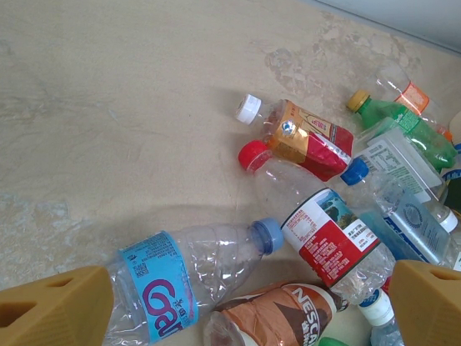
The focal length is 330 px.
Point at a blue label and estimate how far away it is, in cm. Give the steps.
Location: (154, 260)
Edge pixels: (146, 239), (176, 331)
Apparent span = sqrt((176 - 146)**2 + (331 - 239)**2) = 97 px
Real span ~ 6.8 cm
Distance from the camera = focal length * real span / apparent span = 330 * 6.8 / 97 = 23.1 cm
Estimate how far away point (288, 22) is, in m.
0.498
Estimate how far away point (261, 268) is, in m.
0.316
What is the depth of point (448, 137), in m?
0.496
